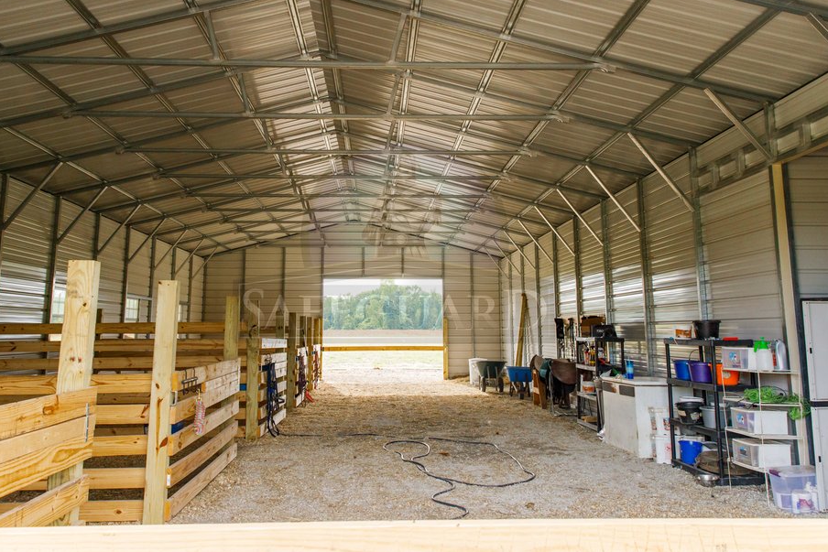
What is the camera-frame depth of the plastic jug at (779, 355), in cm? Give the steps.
Edges: (778, 339), (782, 371)
Physical size across the line of sight ≈ 36.8 cm
Apparent size = √((782 − 778)² + (371 − 339)²) = 32 px
Focal length ≈ 590 px
Distance from the camera = focal length × physical size ÷ apparent size = 590 × 36.8 ÷ 32 = 678.5 cm
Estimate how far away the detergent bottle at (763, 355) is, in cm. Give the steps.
Edges: (762, 339), (765, 371)
Physical size across the line of sight ≈ 36.2 cm
Apparent size = √((765 − 762)² + (371 − 339)²) = 32 px
Distance from the camera = focal length × physical size ÷ apparent size = 590 × 36.2 ÷ 32 = 667.4 cm
